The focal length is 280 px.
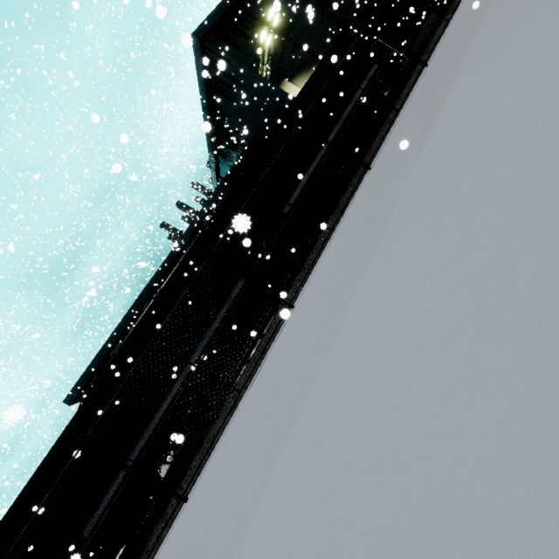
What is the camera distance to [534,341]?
26.1 inches

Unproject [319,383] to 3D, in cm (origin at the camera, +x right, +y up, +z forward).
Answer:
(26, -68, 181)

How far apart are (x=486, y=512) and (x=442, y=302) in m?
0.67

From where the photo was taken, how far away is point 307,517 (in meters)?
1.12

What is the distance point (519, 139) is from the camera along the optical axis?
1.22 m

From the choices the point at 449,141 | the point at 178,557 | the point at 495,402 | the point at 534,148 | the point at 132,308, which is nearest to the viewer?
the point at 495,402

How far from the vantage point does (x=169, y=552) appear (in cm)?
414

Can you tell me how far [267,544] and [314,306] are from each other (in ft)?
9.79

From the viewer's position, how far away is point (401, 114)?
7.59 meters

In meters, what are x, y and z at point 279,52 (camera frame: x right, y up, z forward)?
(0.04, 19.44, 23.97)

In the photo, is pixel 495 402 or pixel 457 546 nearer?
pixel 457 546

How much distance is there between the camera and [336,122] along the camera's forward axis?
45.4 ft

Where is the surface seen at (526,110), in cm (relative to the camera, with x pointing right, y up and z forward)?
(114, 78, 129)

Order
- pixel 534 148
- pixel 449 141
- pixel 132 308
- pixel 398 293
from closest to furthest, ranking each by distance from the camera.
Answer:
pixel 534 148, pixel 398 293, pixel 449 141, pixel 132 308

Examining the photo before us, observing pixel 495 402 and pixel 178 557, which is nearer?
pixel 495 402

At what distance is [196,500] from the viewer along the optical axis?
428 cm

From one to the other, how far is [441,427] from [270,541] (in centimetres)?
109

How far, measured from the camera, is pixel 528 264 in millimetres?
810

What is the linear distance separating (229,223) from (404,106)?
8.05 m

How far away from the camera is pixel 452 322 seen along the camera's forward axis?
38.0 inches

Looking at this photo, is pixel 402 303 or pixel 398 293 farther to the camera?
pixel 398 293

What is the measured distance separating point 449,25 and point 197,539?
1389cm

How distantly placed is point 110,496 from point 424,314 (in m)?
12.5
